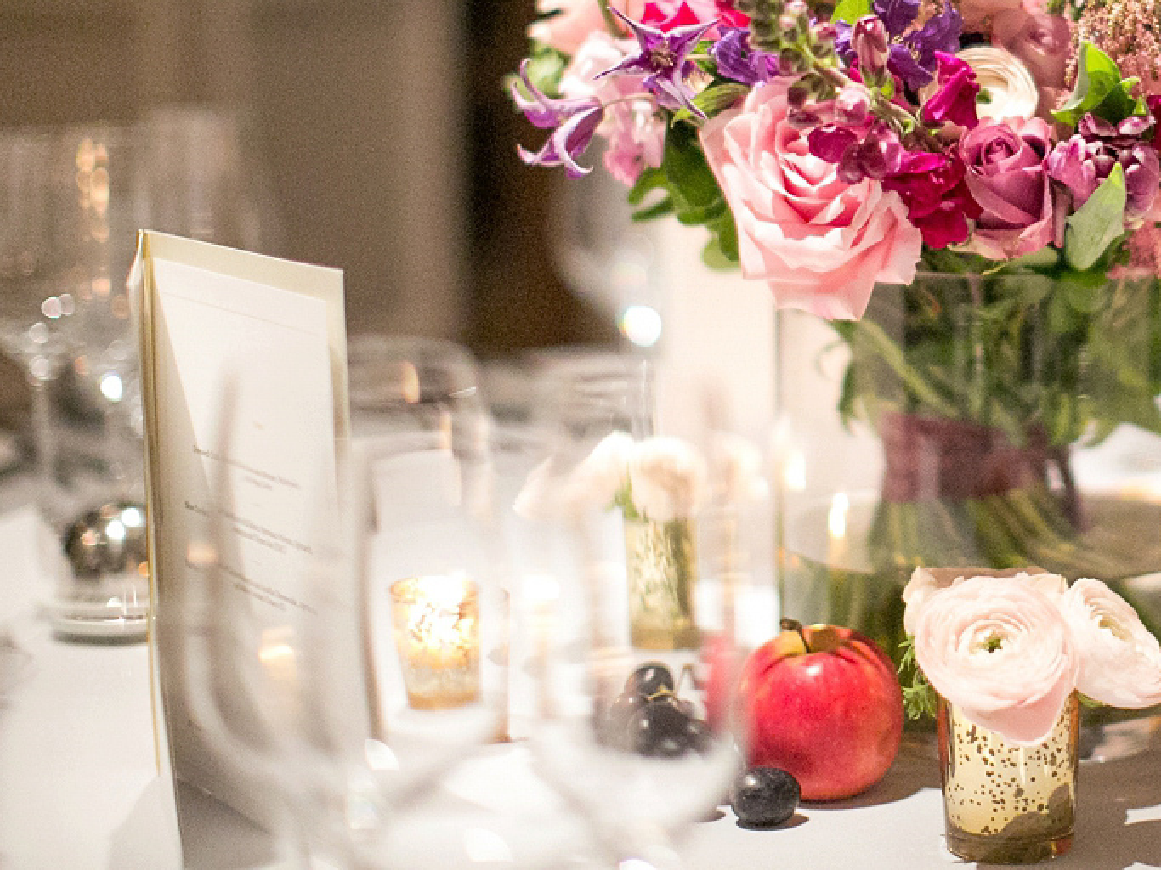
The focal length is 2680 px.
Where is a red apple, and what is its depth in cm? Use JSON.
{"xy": [823, 707], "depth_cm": 113.4}
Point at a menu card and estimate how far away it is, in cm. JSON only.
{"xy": [233, 464], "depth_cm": 109.9}
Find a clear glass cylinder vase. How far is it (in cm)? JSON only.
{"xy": [1019, 459], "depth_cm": 121.2}
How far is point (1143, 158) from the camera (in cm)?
112.3
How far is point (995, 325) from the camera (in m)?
1.202
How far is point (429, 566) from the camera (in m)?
1.006
